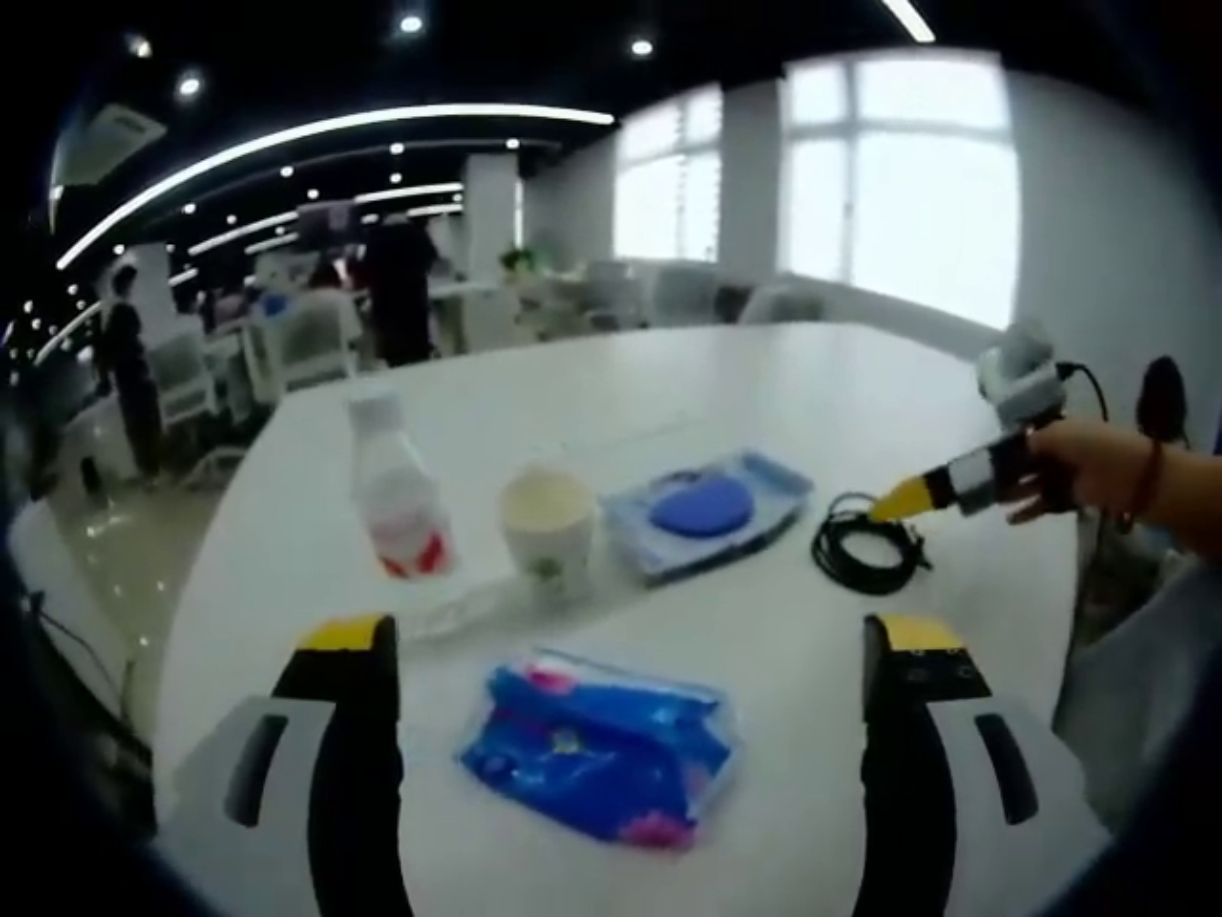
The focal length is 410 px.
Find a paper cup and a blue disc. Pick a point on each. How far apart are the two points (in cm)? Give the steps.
Paper cup: at (545, 505), depth ≈ 26.5 cm
Blue disc: at (711, 507), depth ≈ 37.6 cm
Gap across the image ≈ 13.6 cm
Depth gap = 37.6 - 26.5 = 11.1 cm
Total distance = √(gap across the image² + depth gap²) = √(13.6² + 11.1²) = 17.6 cm
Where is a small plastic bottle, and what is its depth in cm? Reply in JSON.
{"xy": [396, 495], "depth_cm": 19.5}
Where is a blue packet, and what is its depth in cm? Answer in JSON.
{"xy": [621, 755], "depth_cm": 16.2}
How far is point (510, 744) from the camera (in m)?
0.164
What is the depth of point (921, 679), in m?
0.061
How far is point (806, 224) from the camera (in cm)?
228.8
